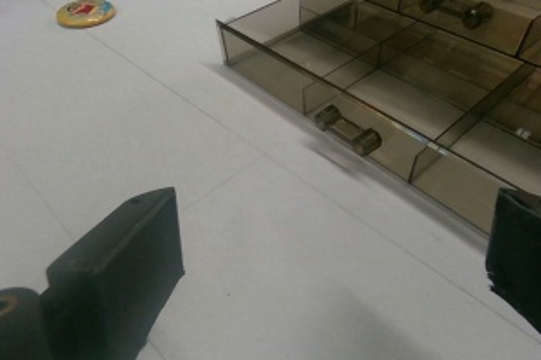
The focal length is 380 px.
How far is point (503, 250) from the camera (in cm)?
8.7
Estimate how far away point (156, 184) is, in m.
0.183
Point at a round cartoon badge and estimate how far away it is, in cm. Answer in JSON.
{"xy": [85, 12], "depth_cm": 29.7}
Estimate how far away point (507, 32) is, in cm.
18.2
